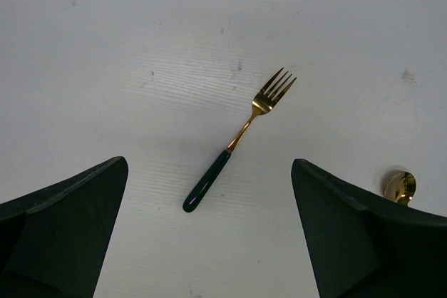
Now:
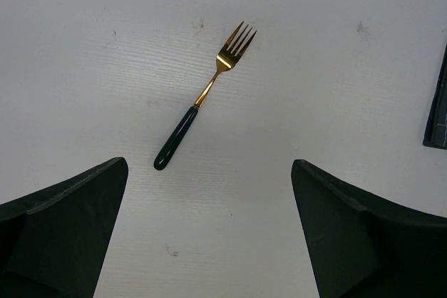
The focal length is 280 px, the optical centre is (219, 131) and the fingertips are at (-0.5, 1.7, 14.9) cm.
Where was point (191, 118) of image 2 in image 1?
[223, 161]
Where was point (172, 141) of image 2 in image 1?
[203, 183]
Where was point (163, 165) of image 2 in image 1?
[192, 207]
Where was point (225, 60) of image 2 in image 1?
[261, 105]
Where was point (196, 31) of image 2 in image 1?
[233, 74]
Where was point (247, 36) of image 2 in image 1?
[285, 82]
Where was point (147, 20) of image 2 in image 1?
[185, 61]
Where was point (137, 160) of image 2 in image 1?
[166, 199]
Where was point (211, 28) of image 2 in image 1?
[249, 71]
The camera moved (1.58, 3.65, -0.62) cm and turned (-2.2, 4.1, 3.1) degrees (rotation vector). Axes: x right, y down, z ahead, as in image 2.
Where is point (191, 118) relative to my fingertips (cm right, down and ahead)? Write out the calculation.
In image 1: (223, 161)
Lens distortion: small
Corrected for the turn = (223, 161) rotated by (2.2, -4.1, -3.1) degrees = (204, 150)
Shift in y = 150 - 118 = 32 px
Pixels from centre = 150 - 131 = 19 px
Depth = (focal length * move down - pixels from centre * move ahead) / shift = (280 * 3.65 - 19 * (-0.62)) / 32 = (1022 - (-11.78)) / 32 = 1033.78 / 32 = 32.3 cm
Right of the camera = (x - centre x) * depth / focal length = (191 - 219) * 32.3 / 280 = -3.2 cm
Down from the camera = (y - centre y) * depth / focal length = (118 - 131) * 32.3 / 280 = -1.5 cm
Offset = (right, down, depth) - fingertips = (-3.2, -1.5, 32.3) - (-0.5, 1.7, 14.9) = (-2.7, -3.2, 17.4) cm
Would the fingertips close on that exact spot? no
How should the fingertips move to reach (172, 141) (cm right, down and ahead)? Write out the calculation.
In image 1: (203, 183)
Lens distortion: small
Corrected for the turn = (203, 183) rotated by (2.2, -4.1, -3.1) degrees = (186, 174)
Shift in y = 174 - 141 = 33 px
Pixels from centre = 174 - 131 = 43 px
Depth = (focal length * move down - pixels from centre * move ahead) / shift = (280 * 3.65 - 43 * (-0.62)) / 33 = (1022 - (-26.66)) / 33 = 1048.66 / 33 = 31.8 cm
Right of the camera = (x - centre x) * depth / focal length = (172 - 219) * 31.8 / 280 = -5.3 cm
Down from the camera = (y - centre y) * depth / focal length = (141 - 131) * 31.8 / 280 = 1.1 cm
Offset = (right, down, depth) - fingertips = (-5.3, 1.1, 31.8) - (-0.5, 1.7, 14.9) = (-4.8, -0.6, 16.9) cm
Would the fingertips close on that exact spot? no
